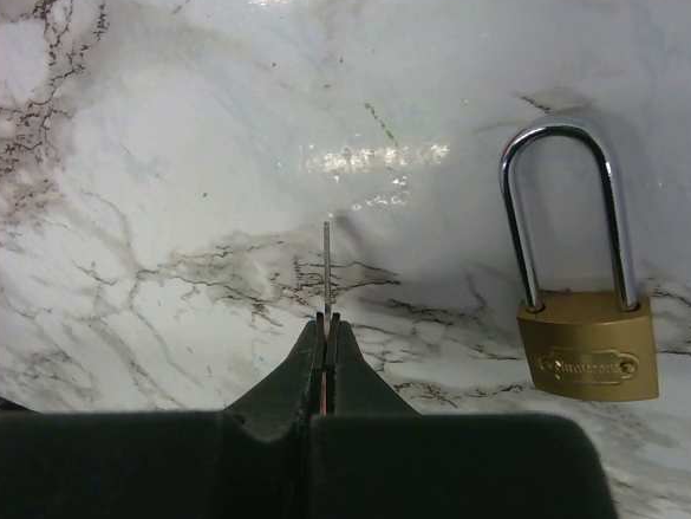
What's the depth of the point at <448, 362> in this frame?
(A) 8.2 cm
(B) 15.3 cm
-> B
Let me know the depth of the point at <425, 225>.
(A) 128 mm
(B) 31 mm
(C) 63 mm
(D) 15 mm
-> A
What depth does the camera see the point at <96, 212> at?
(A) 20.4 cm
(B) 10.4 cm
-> A
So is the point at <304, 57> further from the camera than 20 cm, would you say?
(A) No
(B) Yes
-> A
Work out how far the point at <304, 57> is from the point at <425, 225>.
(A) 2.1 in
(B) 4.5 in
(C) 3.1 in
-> A
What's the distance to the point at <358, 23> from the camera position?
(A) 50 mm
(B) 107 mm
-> B
